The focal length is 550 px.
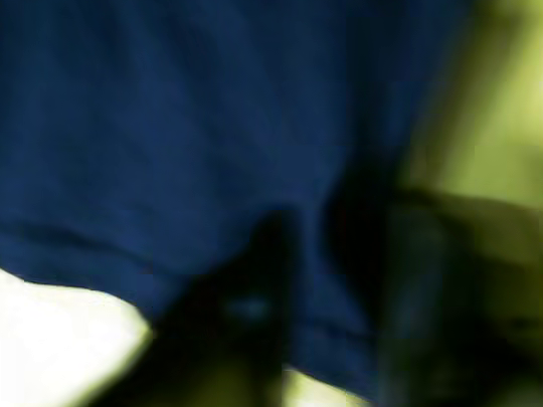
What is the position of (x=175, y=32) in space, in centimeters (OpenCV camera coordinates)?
(-2.0, -3.8, 13.1)

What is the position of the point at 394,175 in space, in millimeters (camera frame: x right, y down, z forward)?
(25, -6, 107)

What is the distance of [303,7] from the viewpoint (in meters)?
0.112

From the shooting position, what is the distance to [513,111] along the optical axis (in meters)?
0.093

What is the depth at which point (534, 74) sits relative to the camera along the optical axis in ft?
0.294

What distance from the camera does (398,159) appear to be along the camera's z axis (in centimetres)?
10.6

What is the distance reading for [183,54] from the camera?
13.2 centimetres

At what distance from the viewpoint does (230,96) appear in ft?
0.419

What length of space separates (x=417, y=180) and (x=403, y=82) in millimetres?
18

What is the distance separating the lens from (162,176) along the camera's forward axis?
144mm

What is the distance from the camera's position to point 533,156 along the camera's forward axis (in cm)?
9.3

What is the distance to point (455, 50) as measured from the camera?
0.095 meters

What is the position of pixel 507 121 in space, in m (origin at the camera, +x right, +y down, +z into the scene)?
(0.042, -0.015, 0.093)
